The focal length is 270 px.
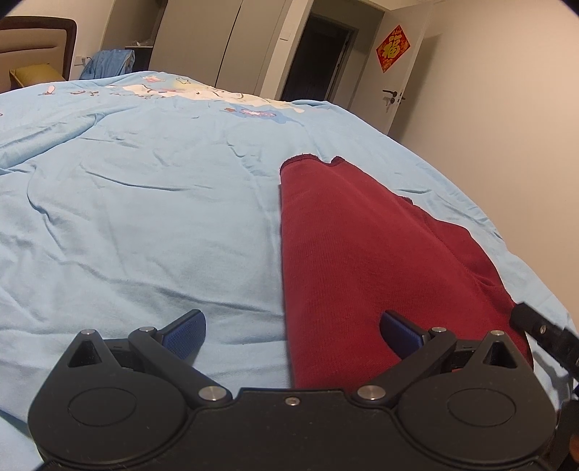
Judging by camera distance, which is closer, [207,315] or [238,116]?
[207,315]

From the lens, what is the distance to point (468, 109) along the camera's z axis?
59.12 inches

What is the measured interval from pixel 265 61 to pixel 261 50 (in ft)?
0.421

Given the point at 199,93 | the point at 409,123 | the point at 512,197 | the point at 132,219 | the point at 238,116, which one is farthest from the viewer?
the point at 409,123

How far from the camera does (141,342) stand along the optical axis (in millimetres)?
80

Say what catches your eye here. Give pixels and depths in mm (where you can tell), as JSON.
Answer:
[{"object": "small garment", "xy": [362, 254]}, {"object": "light-blue bedspread", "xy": [145, 199], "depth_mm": 204}]

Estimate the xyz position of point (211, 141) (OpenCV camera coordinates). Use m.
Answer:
(-0.123, -0.159, 0.367)

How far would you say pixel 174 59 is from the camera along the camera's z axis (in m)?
2.044

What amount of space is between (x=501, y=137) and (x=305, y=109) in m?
1.277

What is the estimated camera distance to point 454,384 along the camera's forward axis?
0.058 m

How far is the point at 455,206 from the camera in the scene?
1.533ft

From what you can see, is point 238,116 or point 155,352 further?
point 238,116

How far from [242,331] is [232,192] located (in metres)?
0.152

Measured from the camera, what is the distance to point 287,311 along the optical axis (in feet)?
0.513

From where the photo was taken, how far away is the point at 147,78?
3.500ft

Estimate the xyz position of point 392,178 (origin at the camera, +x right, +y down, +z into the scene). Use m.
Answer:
(0.189, -0.136, 0.488)

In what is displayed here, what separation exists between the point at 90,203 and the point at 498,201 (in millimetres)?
1830

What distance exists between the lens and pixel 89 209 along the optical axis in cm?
17.1
